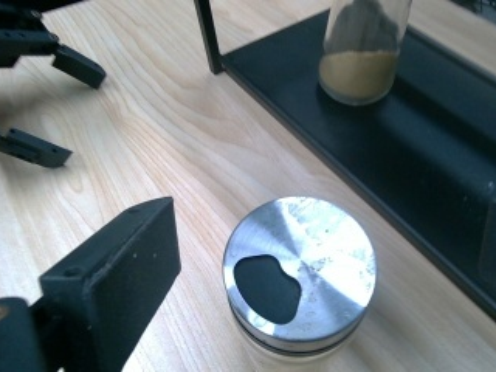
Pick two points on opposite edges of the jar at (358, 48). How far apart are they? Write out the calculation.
Real span: about 6.5 cm
Opposite edges: (323, 42), (397, 55)
Span in the image = sqrt((397 - 323)^2 + (55 - 42)^2) = 75 px
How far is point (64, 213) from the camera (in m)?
0.255
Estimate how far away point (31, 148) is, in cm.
25.4
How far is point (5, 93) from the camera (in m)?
0.331
